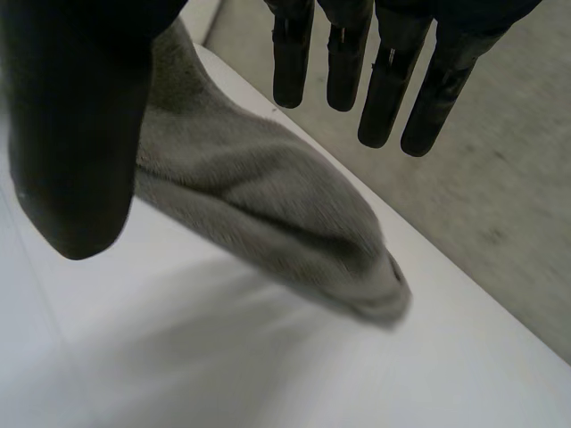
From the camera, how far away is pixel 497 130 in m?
0.52

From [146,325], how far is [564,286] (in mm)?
545

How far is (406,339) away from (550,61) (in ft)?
1.43

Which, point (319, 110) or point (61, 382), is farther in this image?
point (319, 110)

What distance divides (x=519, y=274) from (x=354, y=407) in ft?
1.33

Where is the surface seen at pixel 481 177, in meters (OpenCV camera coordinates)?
(0.304, -0.051, 0.534)

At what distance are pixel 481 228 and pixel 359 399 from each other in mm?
401

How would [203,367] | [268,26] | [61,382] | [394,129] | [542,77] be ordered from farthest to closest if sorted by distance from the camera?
[268,26] → [394,129] → [542,77] → [203,367] → [61,382]

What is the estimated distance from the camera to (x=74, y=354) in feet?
0.55

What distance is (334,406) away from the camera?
0.23 m

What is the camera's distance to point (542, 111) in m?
0.48

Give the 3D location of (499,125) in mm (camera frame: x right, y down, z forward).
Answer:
(321, -127, 515)

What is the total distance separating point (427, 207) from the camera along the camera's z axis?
58.5cm

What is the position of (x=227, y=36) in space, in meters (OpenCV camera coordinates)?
(-0.132, -0.424, 0.846)

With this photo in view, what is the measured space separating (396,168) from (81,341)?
0.55 meters

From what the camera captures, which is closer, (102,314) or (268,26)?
(102,314)

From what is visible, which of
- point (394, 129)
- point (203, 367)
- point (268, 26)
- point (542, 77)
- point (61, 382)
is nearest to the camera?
point (61, 382)

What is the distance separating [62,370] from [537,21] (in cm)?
64.9

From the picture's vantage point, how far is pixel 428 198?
58.3 centimetres

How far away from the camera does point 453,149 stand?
1.822 feet

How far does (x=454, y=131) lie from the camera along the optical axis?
0.55 meters

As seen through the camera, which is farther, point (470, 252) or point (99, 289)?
point (470, 252)

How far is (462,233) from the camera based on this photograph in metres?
0.55
